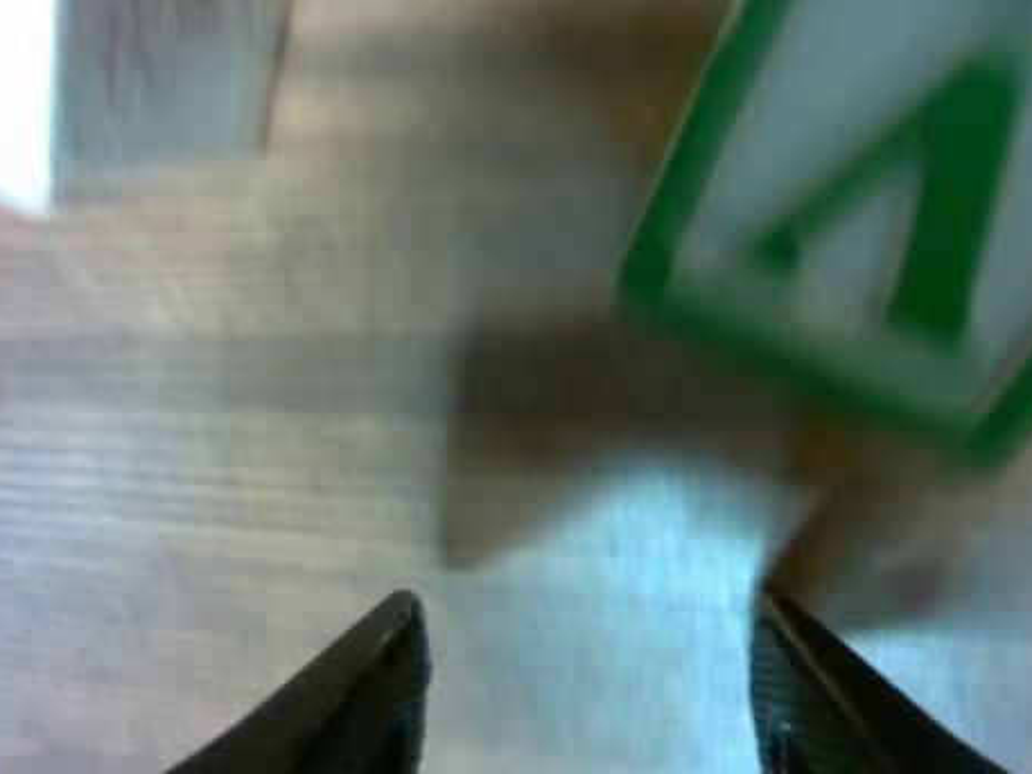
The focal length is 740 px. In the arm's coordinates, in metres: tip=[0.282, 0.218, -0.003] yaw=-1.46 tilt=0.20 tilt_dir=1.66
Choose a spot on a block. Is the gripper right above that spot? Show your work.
Block: pixel (976, 134)
Going straight down, the gripper lands at: (593, 599)
Gap right in the image ≈ 0.036 m
Gap up in the image ≈ 0.062 m
Image right, in the arm's axes = (cos(yaw), sin(yaw)) = (cos(-1.46), sin(-1.46)) = (0.111, -0.994)
Image up, in the arm's axes = (-sin(yaw), cos(yaw)) = (0.994, 0.111)
Move = gap right × image right + gap up × image up = 0.036 × (0.111, -0.994) + 0.062 × (0.994, 0.111) = (0.066, -0.029) m
Target = tip + move = (0.282, 0.218) + (0.066, -0.029) = (0.348, 0.189) m
Distance to move = √(0.066² + (-0.029)²) = 0.072 m
Lined up (within 0.02 m)? 0.072 ≥ 0.02, so no
